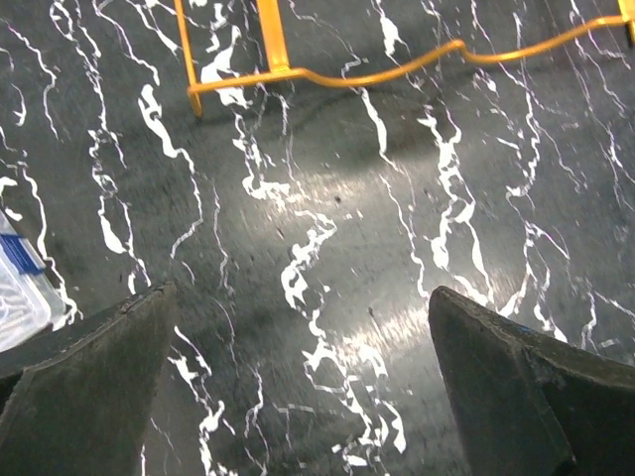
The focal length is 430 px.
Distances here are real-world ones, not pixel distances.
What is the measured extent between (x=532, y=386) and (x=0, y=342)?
0.28 meters

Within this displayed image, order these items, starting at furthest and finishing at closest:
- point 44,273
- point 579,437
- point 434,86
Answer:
point 434,86
point 44,273
point 579,437

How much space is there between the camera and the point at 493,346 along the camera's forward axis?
100mm

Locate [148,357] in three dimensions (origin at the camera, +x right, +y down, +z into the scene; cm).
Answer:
(-4.9, 3.5, 12.3)

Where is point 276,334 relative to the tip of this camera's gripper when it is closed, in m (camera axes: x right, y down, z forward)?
(-0.022, 0.046, 0.140)

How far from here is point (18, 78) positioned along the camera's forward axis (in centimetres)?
28.0

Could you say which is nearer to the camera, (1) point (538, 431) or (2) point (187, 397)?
(1) point (538, 431)

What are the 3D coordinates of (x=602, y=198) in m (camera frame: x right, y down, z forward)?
(0.214, -0.029, 0.325)

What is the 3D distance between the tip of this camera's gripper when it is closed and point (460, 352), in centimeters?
5.6

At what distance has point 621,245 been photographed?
32.4cm

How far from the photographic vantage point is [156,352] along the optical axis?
0.13 m

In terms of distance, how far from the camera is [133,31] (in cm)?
29.1

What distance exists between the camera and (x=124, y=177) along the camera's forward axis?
284mm

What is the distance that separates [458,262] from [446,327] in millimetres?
186

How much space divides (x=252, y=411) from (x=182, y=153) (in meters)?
0.18

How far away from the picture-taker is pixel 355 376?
0.965 feet

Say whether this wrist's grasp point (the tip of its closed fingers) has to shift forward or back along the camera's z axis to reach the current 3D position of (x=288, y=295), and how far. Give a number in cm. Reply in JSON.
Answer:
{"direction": "forward", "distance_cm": 14.3}

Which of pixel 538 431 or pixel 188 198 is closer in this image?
pixel 538 431

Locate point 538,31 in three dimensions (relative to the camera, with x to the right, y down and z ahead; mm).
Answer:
(167, -157, 327)

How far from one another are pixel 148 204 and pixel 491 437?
25.0 centimetres

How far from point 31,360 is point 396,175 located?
26.2cm

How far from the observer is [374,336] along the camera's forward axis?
0.976 feet

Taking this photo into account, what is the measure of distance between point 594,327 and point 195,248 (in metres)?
0.29

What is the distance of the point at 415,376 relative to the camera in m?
0.30

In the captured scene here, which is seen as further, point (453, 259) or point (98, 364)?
point (453, 259)

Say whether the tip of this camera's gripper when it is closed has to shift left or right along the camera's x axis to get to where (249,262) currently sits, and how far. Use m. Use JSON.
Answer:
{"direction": "left", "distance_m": 0.040}

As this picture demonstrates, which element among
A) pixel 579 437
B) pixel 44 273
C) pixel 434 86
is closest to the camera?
pixel 579 437
